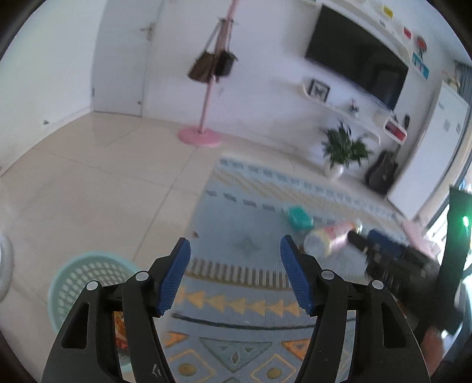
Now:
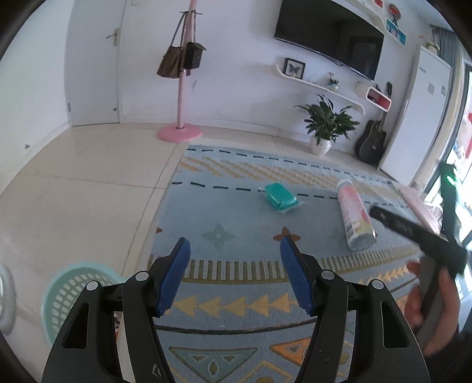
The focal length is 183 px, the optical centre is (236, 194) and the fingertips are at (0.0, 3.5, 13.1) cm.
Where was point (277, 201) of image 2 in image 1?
[297, 222]
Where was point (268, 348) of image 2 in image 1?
[280, 344]
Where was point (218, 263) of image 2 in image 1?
[246, 269]
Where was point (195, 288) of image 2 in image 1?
[225, 289]
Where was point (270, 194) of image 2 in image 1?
[292, 216]
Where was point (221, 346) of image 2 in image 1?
[244, 339]
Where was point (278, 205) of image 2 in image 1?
[298, 225]
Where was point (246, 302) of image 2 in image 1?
[266, 304]
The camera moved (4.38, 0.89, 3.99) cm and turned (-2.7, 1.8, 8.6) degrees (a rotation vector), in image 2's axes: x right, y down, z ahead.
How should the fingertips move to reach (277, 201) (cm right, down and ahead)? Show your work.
In image 1: (297, 222)
Lens distortion: too large to triangulate
Estimated depth ≈ 28.6 cm
Right of the camera ≈ 6.6 cm
Down from the camera ≈ 1.1 cm
From the fingertips = (right, down, depth) - fingertips = (6.6, 1.1, 28.6) - (0.0, 3.5, 13.1) = (6.6, -2.4, 15.5) cm
Between the fingers? no
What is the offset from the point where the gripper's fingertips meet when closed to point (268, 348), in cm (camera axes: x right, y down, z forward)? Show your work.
In image 1: (280, 344)
Lens distortion: large, but it mostly cancels out here
With the camera's turn undone = (280, 344) rotated by (2.7, -1.8, -8.6) degrees = (293, 322)
Shift in y = 322 - 348 = -26 px
Pixels from centre = 322 - 194 = 128 px
Depth = (focal length * move down - pixels from centre * move ahead) / shift = (183 * 0.89 - 128 * 3.99) / (-26) = (162.87 - 510.72) / (-26) = -347.85 / (-26) = 13.4 cm
Right of the camera ≈ 3.3 cm
Down from the camera ≈ 15.8 cm
From the fingertips = (right, down, depth) - fingertips = (3.3, 15.8, 13.4) - (0.0, 3.5, 13.1) = (3.3, 12.3, 0.3) cm
Between the fingers? no
